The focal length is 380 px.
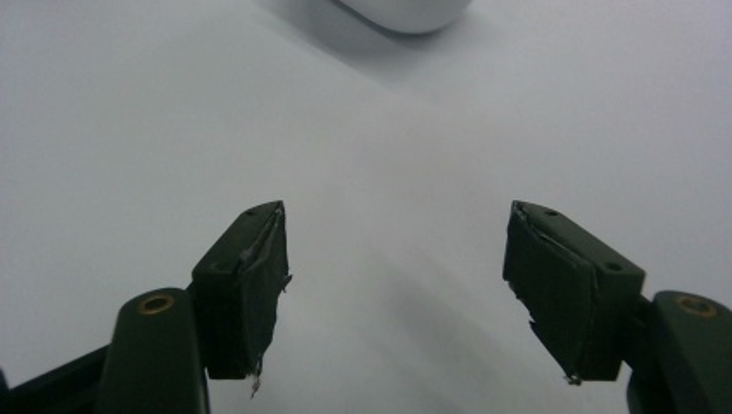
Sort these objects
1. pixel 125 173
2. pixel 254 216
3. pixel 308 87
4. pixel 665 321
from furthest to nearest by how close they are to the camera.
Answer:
pixel 308 87 → pixel 125 173 → pixel 254 216 → pixel 665 321

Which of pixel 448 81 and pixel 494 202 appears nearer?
pixel 494 202

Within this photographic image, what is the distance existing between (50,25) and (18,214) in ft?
0.474

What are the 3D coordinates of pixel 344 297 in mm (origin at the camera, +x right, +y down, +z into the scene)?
(-8, 37, 152)

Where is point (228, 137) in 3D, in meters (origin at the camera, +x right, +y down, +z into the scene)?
(-0.071, -0.036, 0.194)

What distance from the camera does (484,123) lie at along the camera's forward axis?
19.7 centimetres

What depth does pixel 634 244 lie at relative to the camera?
6.42 inches

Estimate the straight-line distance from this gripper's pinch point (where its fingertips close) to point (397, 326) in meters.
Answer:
0.053

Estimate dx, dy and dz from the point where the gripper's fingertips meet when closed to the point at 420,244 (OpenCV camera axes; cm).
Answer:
(1.5, 1.0, 5.1)

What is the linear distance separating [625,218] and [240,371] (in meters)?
0.175

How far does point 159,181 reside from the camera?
181mm

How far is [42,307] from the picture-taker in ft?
0.497

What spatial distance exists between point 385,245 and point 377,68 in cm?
11.1

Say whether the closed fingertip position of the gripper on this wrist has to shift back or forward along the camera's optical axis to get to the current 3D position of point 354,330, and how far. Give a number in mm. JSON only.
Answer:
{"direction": "forward", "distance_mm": 34}

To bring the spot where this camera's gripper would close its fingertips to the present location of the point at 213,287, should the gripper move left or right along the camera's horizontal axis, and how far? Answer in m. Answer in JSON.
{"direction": "left", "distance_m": 0.036}

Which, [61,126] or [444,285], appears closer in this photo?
[444,285]

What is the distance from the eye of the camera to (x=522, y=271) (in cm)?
9.2

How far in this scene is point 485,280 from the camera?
155mm

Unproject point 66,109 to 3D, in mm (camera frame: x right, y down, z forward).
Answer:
(-164, -53, 204)

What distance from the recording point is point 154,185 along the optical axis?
0.180m

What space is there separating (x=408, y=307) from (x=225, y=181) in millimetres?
104

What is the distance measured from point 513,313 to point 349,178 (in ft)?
0.303

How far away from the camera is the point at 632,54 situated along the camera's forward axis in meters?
0.224

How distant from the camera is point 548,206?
6.79 inches

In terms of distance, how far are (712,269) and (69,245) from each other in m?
0.277

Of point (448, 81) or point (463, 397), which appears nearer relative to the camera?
point (463, 397)

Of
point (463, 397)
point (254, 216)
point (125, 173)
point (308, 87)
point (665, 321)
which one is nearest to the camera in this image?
point (665, 321)
